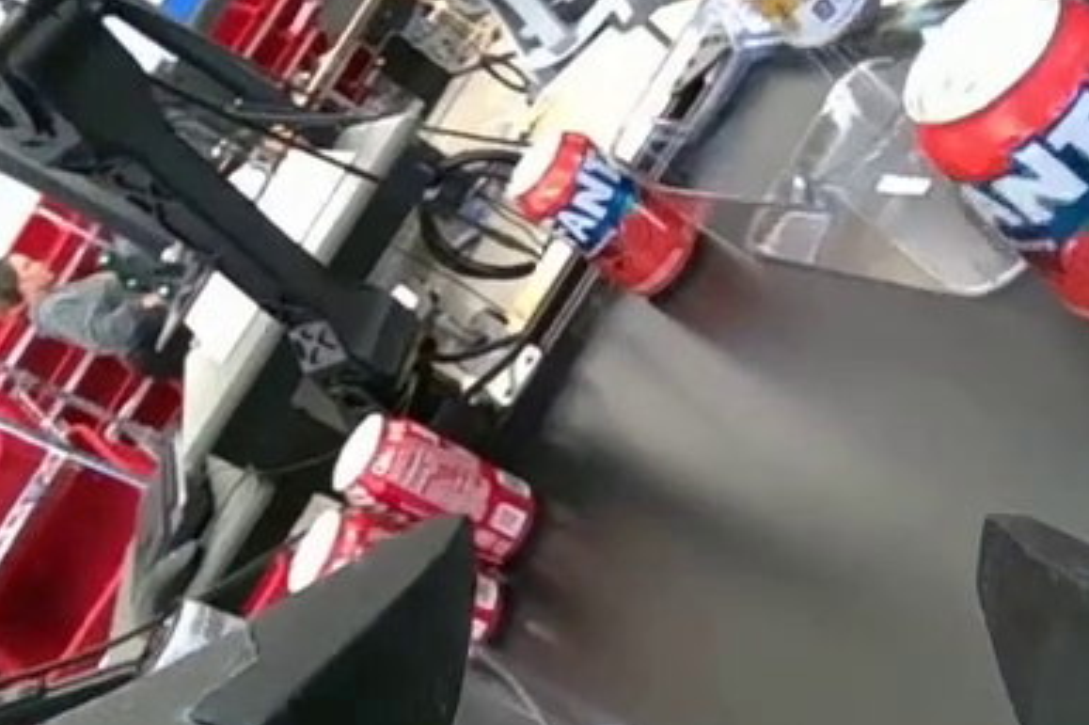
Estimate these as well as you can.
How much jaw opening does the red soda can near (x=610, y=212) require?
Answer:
5.7 centimeters
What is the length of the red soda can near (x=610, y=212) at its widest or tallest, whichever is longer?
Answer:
12.8 centimeters
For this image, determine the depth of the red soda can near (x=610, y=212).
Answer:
59.4 centimeters
